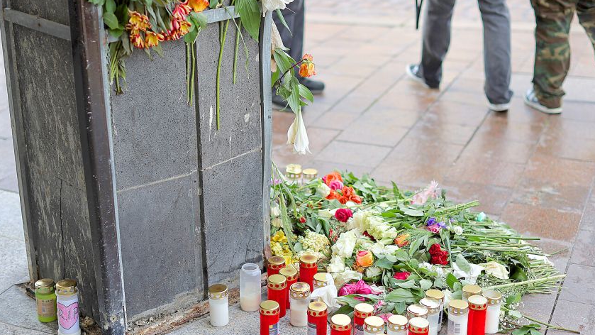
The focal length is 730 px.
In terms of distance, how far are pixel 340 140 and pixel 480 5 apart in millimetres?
1411

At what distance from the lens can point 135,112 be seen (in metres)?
2.47

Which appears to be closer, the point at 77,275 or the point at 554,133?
the point at 77,275

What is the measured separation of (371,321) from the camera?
2.53 m

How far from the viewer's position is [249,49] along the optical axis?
2.74 meters

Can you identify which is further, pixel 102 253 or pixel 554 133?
pixel 554 133

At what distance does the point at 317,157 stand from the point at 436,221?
1439 mm

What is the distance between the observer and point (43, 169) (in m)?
2.72

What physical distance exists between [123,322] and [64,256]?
359 millimetres

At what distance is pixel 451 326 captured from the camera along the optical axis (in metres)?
2.65

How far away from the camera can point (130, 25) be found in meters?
2.28

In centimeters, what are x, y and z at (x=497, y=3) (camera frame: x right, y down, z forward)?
(138, -114, 504)

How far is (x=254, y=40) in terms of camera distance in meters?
2.72

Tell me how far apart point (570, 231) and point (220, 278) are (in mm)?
1762

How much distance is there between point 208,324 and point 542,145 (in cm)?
277

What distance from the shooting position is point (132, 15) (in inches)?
89.1

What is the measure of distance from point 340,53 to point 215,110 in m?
4.18

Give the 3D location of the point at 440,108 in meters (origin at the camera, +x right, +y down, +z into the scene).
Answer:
(1.04, -0.43, 5.34)

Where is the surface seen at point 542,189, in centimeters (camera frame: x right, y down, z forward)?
(137, 12, 406)

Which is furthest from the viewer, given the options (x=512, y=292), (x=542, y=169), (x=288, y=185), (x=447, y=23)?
(x=447, y=23)

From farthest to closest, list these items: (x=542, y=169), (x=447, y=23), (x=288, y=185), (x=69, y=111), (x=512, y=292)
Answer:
(x=447, y=23)
(x=542, y=169)
(x=288, y=185)
(x=512, y=292)
(x=69, y=111)

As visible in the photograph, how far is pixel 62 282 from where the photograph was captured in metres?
2.64

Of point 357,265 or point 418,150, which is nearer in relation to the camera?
point 357,265
